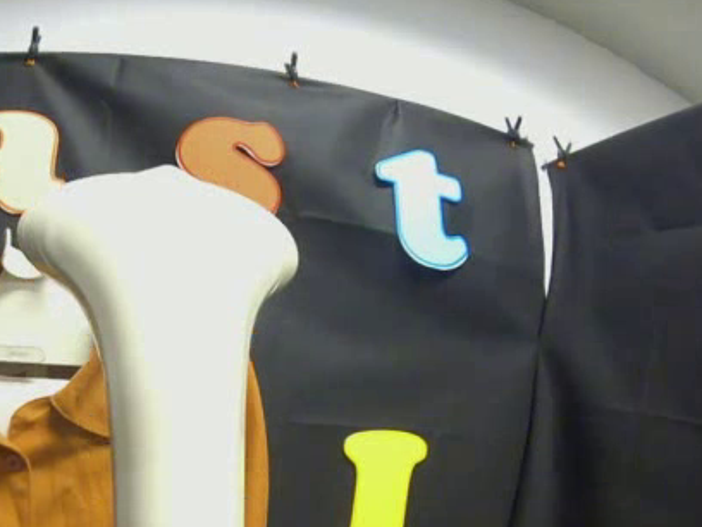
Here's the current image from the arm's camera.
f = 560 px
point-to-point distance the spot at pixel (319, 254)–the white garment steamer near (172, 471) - 0.886 m.
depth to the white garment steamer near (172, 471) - 0.099 m.
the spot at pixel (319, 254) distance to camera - 0.982 m.
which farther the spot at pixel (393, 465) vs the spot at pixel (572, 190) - The spot at pixel (572, 190).
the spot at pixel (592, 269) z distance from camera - 1.114 m.
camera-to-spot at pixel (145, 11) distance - 1.052 m.
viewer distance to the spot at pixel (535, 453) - 1.035 m.
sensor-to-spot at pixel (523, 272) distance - 1.163 m.
